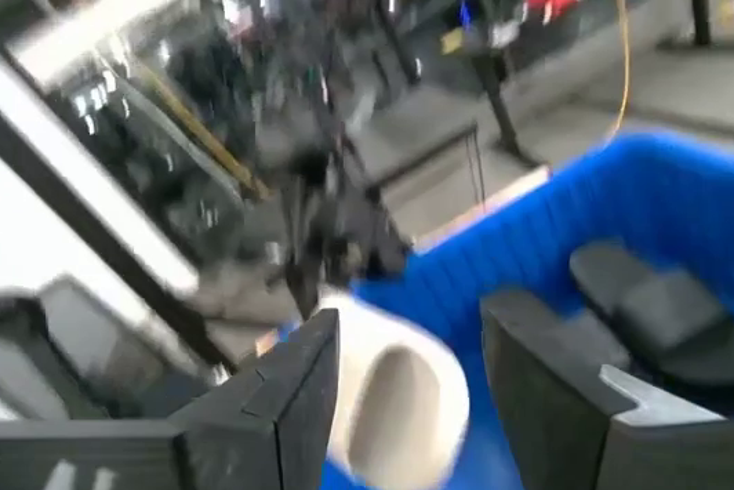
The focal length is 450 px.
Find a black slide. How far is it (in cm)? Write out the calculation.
Pixel: (707, 360)
Opposite edges: (636, 360), (705, 287)
Span in pixels = √((705 − 636)² + (360 − 287)²) = 100 px
Actual span ≈ 10.5 cm
Depth = focal length × actual span / span in pixels = 450 × 10.5 / 100 = 47.2 cm
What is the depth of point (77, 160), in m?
3.295
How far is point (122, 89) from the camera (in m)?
3.465
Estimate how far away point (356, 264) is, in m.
0.463
